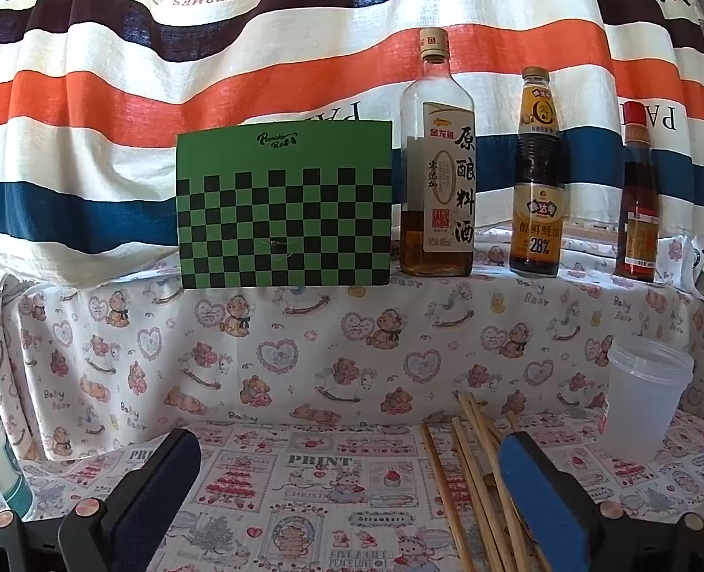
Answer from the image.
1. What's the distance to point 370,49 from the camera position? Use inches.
13.6 inches from the camera.
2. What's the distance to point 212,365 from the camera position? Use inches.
12.1 inches from the camera.
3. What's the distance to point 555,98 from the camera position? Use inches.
12.6 inches from the camera.
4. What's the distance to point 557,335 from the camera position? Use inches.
12.5 inches from the camera.
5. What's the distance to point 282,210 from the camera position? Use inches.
10.4 inches from the camera.
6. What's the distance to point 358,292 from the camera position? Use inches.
11.9 inches from the camera.
